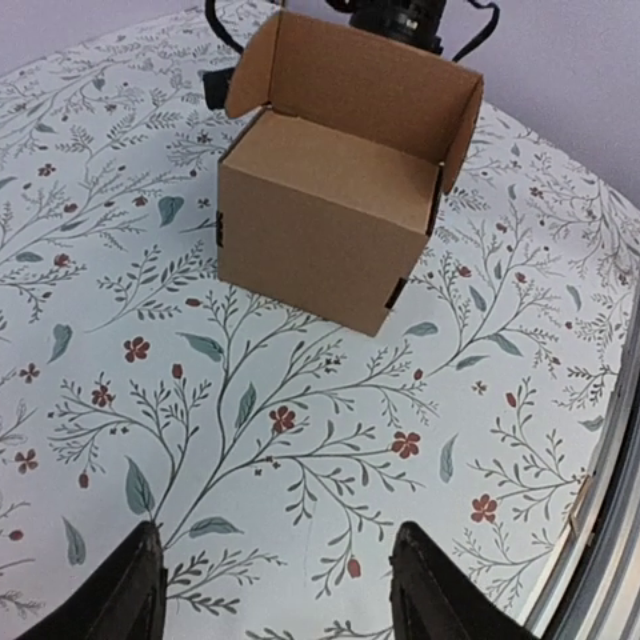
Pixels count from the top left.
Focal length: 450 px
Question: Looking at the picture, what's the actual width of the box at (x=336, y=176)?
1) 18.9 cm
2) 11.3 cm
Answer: 2

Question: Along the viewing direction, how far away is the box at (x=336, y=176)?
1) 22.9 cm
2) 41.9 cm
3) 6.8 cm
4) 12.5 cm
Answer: 1

